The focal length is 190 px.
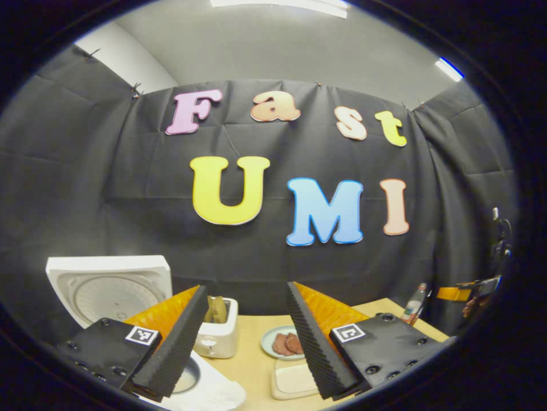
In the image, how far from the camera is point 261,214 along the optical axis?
2.573ft

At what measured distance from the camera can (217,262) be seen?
73.9 cm

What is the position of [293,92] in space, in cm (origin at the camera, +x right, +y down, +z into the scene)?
(15.1, -75.0, 87.4)

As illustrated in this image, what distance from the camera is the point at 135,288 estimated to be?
24.4 cm

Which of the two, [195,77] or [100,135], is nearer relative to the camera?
[100,135]

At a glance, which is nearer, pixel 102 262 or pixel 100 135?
pixel 102 262

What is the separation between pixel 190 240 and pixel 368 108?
1.31 m

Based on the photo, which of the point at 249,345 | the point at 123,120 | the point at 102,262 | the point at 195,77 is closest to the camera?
the point at 102,262

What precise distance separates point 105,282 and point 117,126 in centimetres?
106.0

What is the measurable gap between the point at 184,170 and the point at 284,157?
47.7 centimetres

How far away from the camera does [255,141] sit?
2.718ft

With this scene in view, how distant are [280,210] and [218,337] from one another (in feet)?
1.99

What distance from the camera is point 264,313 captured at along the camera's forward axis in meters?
0.74

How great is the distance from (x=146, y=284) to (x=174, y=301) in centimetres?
25.4

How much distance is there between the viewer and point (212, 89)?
0.83 m

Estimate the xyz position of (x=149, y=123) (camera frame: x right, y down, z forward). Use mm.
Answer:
(-686, -552, 759)

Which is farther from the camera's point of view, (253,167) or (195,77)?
(195,77)

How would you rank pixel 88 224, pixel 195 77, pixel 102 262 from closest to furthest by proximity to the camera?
1. pixel 102 262
2. pixel 88 224
3. pixel 195 77

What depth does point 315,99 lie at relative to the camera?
874 millimetres

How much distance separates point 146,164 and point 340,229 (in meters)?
1.02

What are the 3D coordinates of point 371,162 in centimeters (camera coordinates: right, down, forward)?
(51.4, -24.4, 81.8)

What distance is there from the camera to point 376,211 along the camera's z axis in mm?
788

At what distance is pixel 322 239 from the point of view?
77.6cm
